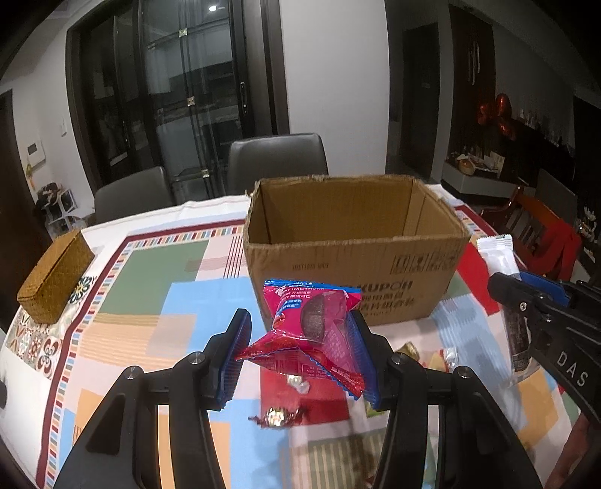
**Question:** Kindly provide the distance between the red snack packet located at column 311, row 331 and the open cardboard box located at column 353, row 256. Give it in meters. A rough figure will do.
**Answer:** 0.12

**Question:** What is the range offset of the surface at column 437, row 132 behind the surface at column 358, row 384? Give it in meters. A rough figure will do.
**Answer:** 1.95

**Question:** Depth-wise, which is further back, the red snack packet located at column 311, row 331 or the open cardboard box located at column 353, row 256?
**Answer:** open cardboard box

